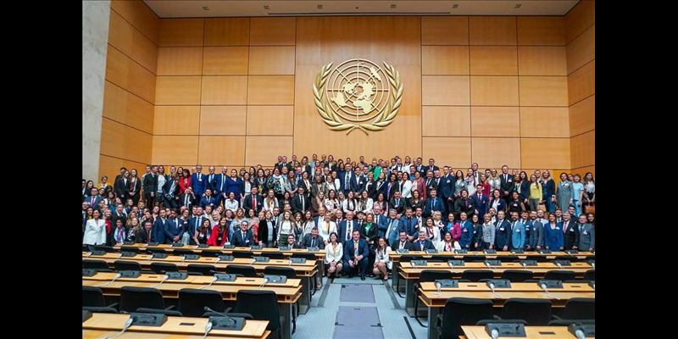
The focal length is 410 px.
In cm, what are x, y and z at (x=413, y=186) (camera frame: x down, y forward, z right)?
(43, 1006, 184)

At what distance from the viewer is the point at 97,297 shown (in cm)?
370

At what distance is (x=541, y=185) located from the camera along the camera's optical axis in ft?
34.7

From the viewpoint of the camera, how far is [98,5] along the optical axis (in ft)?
37.5

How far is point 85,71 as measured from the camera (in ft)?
35.4

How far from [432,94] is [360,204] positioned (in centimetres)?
587

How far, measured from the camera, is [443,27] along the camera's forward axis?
1404 cm

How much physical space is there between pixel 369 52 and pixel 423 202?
6.44 metres

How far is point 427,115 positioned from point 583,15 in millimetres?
5667

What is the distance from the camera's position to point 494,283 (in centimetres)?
445

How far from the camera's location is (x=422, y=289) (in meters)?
4.32

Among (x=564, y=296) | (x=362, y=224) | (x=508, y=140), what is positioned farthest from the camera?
(x=508, y=140)

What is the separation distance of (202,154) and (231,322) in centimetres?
1183

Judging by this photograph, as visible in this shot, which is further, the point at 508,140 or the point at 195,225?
the point at 508,140

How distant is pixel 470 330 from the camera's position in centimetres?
286

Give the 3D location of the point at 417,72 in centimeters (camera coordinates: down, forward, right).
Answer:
(-333, 1391, 269)

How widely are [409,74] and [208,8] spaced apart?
7.21 m

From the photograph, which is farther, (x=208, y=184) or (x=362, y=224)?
(x=208, y=184)

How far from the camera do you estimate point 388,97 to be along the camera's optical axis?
13.7m

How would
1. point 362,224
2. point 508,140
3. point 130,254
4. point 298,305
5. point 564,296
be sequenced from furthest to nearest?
point 508,140 → point 362,224 → point 130,254 → point 298,305 → point 564,296

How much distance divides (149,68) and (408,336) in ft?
42.4

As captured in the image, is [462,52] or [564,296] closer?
[564,296]

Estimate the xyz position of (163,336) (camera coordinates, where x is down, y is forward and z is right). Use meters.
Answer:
(1.13, 2.75, -1.19)
